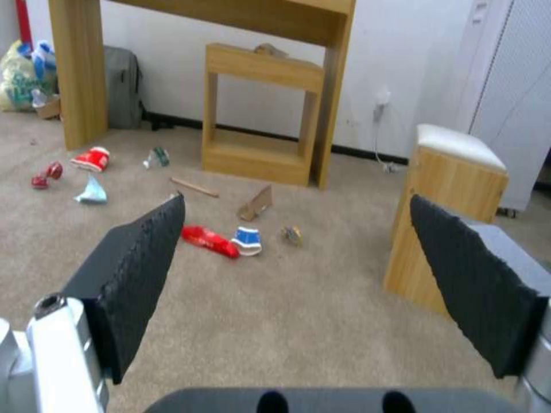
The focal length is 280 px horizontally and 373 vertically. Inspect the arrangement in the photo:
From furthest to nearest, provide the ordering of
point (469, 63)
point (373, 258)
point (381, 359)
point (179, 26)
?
1. point (179, 26)
2. point (469, 63)
3. point (373, 258)
4. point (381, 359)

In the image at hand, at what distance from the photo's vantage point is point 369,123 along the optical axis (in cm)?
206.3

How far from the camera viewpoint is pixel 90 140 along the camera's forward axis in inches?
60.25

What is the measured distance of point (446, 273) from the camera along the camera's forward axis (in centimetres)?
10.5

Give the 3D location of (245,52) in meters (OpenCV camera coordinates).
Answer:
(-0.141, -0.549, 1.313)

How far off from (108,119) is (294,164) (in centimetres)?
120.1

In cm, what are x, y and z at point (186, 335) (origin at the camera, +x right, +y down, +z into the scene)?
(-22.2, 24.8, 69.0)

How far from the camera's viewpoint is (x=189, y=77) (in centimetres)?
190.9

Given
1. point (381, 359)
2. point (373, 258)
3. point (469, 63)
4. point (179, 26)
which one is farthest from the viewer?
point (179, 26)

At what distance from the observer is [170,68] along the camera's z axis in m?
1.885

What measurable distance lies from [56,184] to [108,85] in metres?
0.776

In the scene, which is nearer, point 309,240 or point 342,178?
point 309,240

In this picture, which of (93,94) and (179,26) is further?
(179,26)

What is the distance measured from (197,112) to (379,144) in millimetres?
1380

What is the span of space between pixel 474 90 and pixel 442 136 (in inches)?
31.57

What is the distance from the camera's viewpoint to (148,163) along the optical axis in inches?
53.47

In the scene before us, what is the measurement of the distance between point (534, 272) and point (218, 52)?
4.576ft

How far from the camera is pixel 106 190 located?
115.4 cm

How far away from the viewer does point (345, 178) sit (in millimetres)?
1726

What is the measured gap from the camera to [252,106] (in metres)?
1.980

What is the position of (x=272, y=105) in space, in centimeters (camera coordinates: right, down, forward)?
(-1.4, -53.9, 198.5)

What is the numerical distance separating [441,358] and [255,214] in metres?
0.758

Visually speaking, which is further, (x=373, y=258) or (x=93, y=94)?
(x=93, y=94)
